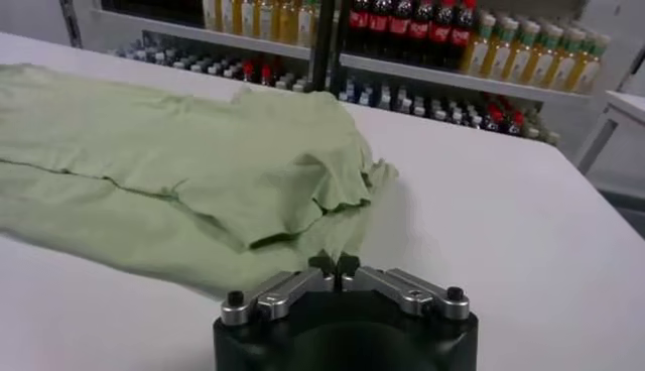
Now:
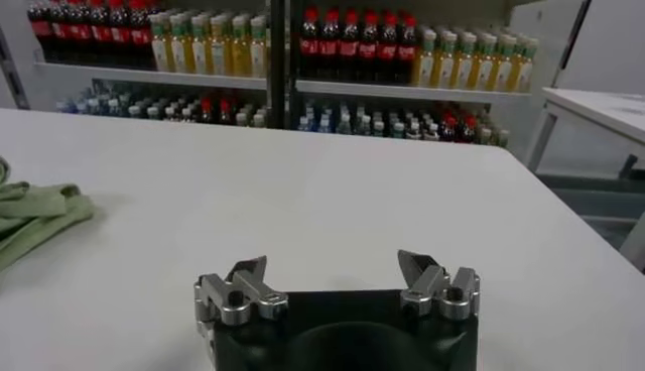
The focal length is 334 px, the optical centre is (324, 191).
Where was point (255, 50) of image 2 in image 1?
[303, 18]
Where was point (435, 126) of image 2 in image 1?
[479, 119]
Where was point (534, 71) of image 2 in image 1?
[600, 71]
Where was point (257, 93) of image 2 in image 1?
[300, 63]
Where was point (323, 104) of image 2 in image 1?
[364, 82]
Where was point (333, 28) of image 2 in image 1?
[385, 3]
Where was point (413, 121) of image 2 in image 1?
[456, 111]
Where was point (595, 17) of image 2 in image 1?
out of view
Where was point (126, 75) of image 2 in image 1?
[174, 29]
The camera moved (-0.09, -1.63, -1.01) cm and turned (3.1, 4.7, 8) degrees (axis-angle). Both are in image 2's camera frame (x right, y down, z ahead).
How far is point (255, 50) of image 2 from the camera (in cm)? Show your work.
Same point in image 1: (303, 18)
Lens distortion: small
Corrected for the turn = (303, 18) rotated by (-3.1, -4.7, -8) degrees = (254, 45)
Shift in y = 45 − 50 = -5 px, too small to triangulate
Depth ≈ 119.9 cm
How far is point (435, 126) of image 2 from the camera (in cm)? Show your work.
Same point in image 1: (479, 119)
Lens distortion: small
Corrected for the turn = (479, 119) rotated by (-3.1, -4.7, -8) degrees = (436, 122)
Shift in y = 122 − 126 = -4 px, too small to triangulate
Depth ≈ 130.9 cm
